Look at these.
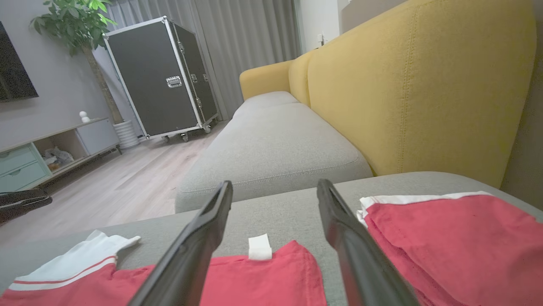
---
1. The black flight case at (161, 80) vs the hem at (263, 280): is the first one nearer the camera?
no
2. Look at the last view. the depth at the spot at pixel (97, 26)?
around 7.8 feet
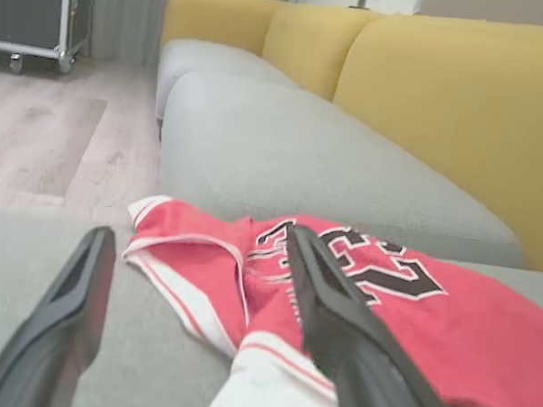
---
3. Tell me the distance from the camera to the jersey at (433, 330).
around 1.1 feet
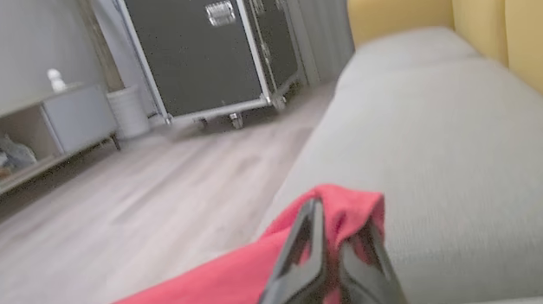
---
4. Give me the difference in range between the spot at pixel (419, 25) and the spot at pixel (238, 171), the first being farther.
around 1.5 feet
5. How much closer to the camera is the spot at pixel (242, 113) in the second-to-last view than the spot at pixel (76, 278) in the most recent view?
1.5 feet
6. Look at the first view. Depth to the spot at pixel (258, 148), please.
around 2.2 feet
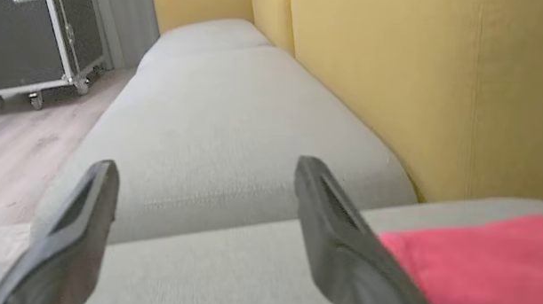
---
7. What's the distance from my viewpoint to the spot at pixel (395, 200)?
around 2.1 feet
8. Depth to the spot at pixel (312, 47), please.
around 4.2 feet
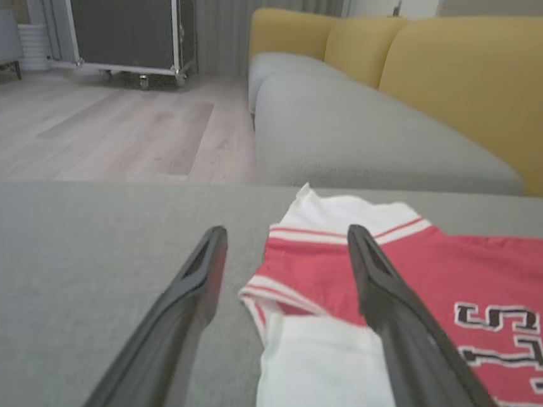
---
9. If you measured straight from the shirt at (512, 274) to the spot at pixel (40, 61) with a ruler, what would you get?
around 11.1 feet
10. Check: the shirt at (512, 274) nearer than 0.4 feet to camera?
no
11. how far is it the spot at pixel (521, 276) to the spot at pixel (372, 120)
around 2.0 feet
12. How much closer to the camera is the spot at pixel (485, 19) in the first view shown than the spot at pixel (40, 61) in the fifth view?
7.3 feet
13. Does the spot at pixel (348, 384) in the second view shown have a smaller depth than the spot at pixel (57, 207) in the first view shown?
yes
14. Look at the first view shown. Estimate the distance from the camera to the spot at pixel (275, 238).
around 0.9 feet
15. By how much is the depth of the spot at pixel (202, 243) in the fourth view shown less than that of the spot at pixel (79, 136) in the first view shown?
5.6 feet
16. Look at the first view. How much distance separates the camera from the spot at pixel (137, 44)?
around 7.0 feet
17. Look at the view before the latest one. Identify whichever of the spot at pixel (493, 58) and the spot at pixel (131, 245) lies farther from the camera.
the spot at pixel (493, 58)
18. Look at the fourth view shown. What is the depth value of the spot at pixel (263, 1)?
around 6.7 feet
